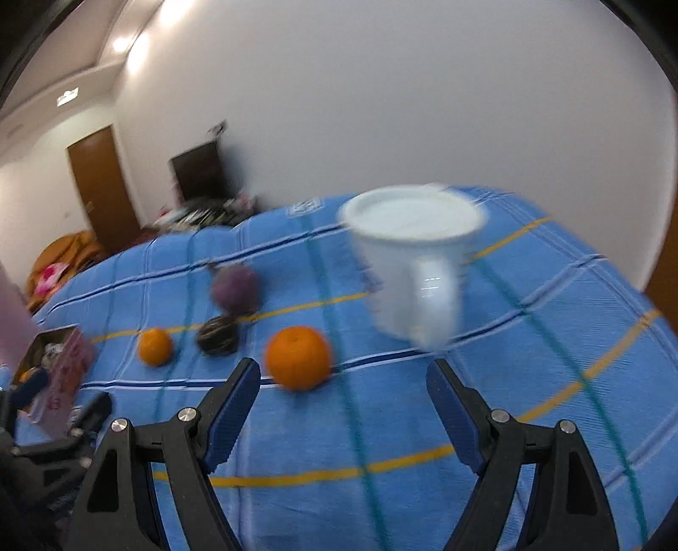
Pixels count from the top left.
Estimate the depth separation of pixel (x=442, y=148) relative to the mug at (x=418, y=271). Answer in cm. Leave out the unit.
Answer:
73.4
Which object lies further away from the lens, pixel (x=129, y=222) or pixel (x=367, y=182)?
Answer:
pixel (x=129, y=222)
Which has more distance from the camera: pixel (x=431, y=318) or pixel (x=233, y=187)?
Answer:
pixel (x=233, y=187)
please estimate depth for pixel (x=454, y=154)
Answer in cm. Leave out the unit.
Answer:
86.4
